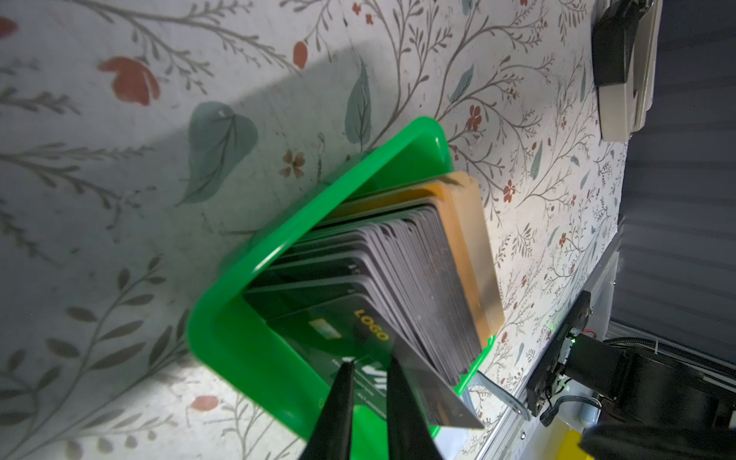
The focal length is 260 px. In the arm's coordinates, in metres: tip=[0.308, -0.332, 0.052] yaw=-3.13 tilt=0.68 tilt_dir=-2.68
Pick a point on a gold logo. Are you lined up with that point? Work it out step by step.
Gold logo: at (371, 325)
Going straight down, the gripper lands at: (365, 379)
Offset right in the picture: about -0.004 m
Offset up in the picture: about 0.025 m
Picture right, in the arm's axes = (cos(yaw), sin(yaw)) = (cos(-3.13), sin(-3.13)) = (-1.000, -0.012)
Picture up, in the arm's axes = (-sin(yaw), cos(yaw)) = (0.012, -1.000)
Move = offset right * picture right + offset up * picture up = -0.004 * (-1.000, -0.012) + 0.025 * (0.012, -1.000) = (0.004, -0.025) m
Target = tip + move = (0.308, -0.332) + (0.004, -0.025) = (0.312, -0.357) m
Length of the move = sqrt(0.004^2 + (-0.025)^2) = 0.025 m
Lined up (within 0.02 m)? 0.025 >= 0.02, so no
